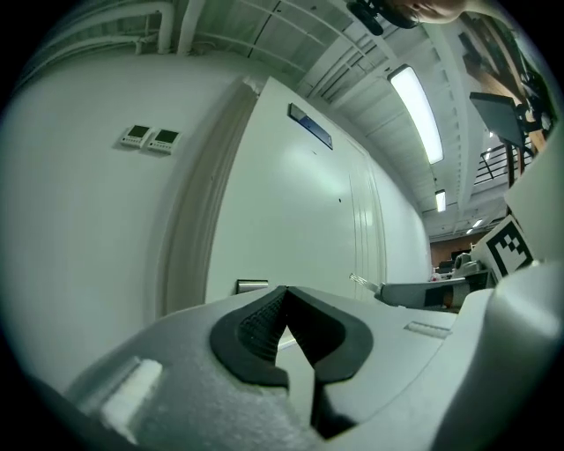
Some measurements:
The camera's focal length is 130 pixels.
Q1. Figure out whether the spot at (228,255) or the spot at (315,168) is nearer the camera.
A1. the spot at (228,255)

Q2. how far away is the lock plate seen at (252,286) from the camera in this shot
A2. 9.5 inches

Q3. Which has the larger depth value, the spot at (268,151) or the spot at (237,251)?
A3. the spot at (268,151)

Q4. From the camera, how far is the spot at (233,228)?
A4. 9.7 inches

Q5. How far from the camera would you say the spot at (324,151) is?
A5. 20.2 inches

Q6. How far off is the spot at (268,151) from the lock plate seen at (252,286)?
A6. 13.0 inches

